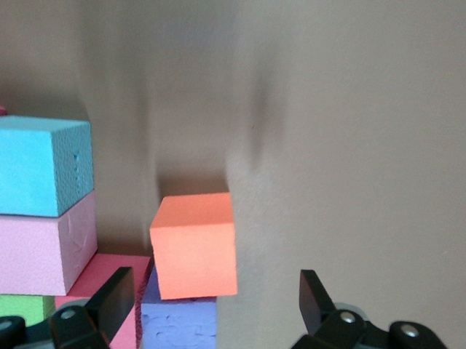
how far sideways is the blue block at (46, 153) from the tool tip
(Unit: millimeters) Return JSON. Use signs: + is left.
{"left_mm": 109}

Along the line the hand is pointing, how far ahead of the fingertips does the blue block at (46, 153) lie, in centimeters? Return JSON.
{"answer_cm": 1.9}

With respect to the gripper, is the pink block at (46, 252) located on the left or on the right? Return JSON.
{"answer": "left"}

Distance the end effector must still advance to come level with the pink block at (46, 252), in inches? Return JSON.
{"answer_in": 1.2}

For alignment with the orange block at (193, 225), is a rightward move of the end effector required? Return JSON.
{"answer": false}

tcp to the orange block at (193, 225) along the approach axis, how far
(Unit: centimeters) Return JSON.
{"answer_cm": 1.8}

